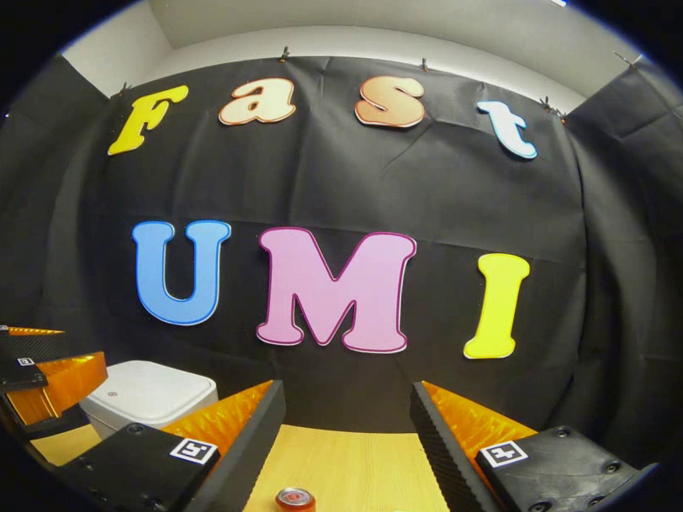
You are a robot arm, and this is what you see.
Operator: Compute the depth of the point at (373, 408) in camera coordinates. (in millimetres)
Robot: Roughly 571 millimetres
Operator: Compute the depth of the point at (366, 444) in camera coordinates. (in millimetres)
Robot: Roughly 544 millimetres
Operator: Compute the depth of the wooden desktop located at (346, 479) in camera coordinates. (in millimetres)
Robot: Roughly 385 millimetres
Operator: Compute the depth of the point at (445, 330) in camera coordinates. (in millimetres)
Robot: Roughly 561 millimetres
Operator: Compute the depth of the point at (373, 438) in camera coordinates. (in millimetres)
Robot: Roughly 575 millimetres
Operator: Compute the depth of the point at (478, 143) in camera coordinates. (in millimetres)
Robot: Roughly 593 millimetres
